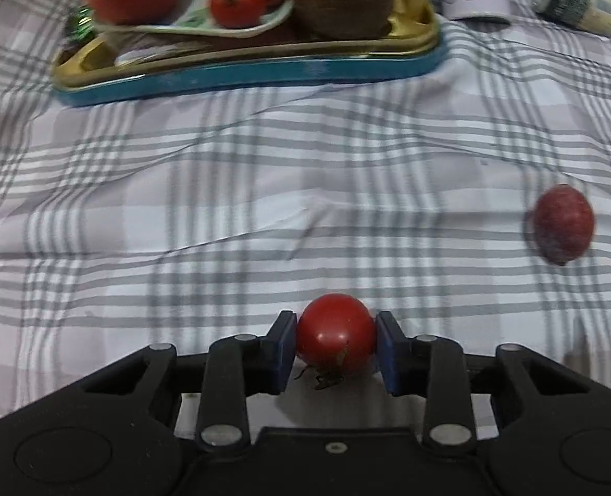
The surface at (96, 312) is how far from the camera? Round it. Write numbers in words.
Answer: seventeen centimetres
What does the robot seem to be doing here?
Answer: picking up a small round item of produce
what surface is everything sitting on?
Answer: a wrinkled grey and white plaid cloth
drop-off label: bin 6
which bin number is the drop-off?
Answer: bin 6
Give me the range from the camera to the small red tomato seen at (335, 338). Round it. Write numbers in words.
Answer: fourteen centimetres
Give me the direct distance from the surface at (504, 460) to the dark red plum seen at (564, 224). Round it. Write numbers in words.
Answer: sixteen centimetres
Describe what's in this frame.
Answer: A black gripper has its fingers on either side of a small red tomato, with a dark red oval fruit to the right and a gold and blue tray holding more produce at the back.
